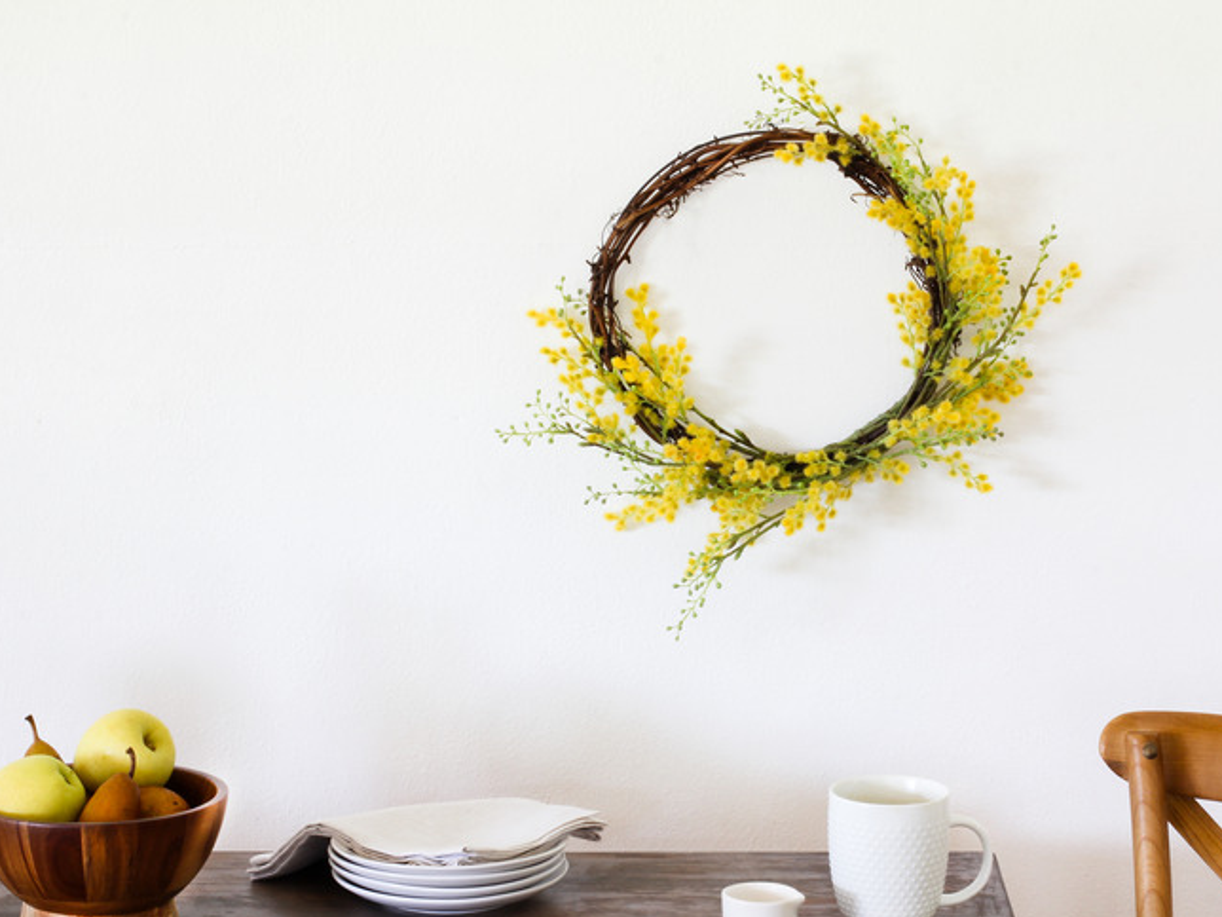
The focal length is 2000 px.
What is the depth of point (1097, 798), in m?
1.598
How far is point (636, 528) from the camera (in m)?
1.600
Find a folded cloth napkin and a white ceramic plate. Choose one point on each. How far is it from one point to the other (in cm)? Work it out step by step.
Folded cloth napkin: pixel (433, 832), depth ≈ 146.0 cm
White ceramic plate: pixel (435, 874), depth ≈ 139.5 cm
Offset across the image ≈ 2.1 cm
Depth offset = 146.0 - 139.5 = 6.5 cm
Total distance = √(offset across the image² + depth offset²) = √(2.1² + 6.5²) = 6.8 cm
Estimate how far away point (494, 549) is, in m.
1.607
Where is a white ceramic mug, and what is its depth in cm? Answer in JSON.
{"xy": [894, 853], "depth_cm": 137.2}
